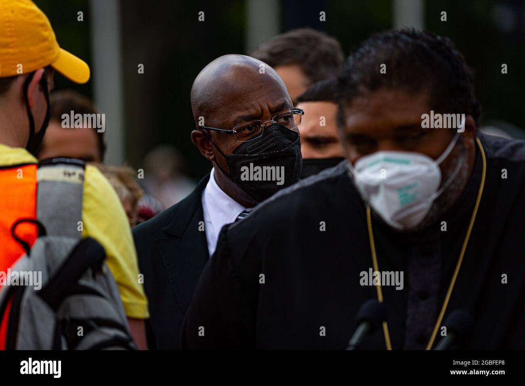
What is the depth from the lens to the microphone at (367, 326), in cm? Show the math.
Edge pixels: (377, 300), (351, 350)
Actual span across the line of sight ≈ 16.8 cm
Span in pixels = √((377 - 351)² + (350 - 300)²) = 56 px
Focal length ≈ 860 px
Distance = focal length × actual span / span in pixels = 860 × 16.8 / 56 = 258.0 cm
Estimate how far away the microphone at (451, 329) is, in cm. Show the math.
Edge pixels: (463, 310), (444, 350)
Actual span across the line of sight ≈ 13.2 cm
Span in pixels = √((463 - 444)² + (350 - 310)²) = 44 px
Distance = focal length × actual span / span in pixels = 860 × 13.2 / 44 = 258.0 cm
